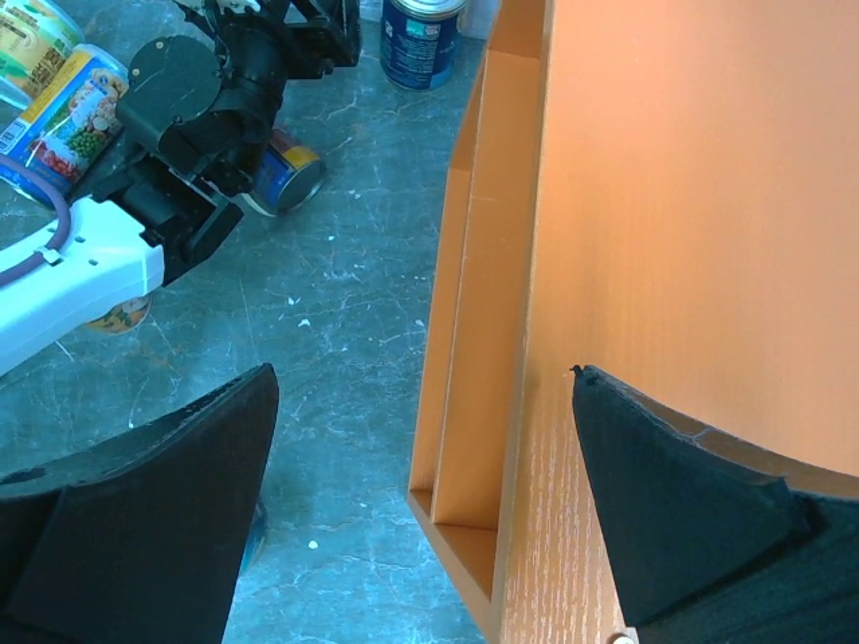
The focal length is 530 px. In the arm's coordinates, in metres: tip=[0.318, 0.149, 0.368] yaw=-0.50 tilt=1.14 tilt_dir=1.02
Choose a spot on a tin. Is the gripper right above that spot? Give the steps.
Tin: pixel (419, 27)
Going straight down, the gripper lands at: (386, 432)
Error right in the picture ≈ 0.021 m
Error up in the picture ≈ 0.361 m
Picture right, in the arm's axes = (cos(yaw), sin(yaw)) = (cos(-0.50), sin(-0.50)) = (0.878, -0.479)
Picture up, in the arm's axes = (-sin(yaw), cos(yaw)) = (0.479, 0.878)
Move = error right × picture right + error up × picture up = 0.021 × (0.878, -0.479) + 0.361 × (0.479, 0.878) = (0.191, 0.307) m
Target = tip + move = (0.318, 0.149) + (0.191, 0.307) = (0.509, 0.456) m
Length of the move = √(0.191² + 0.307²) = 0.362 m
Lined up (within 0.02 m)? 0.362 ≥ 0.02, so no
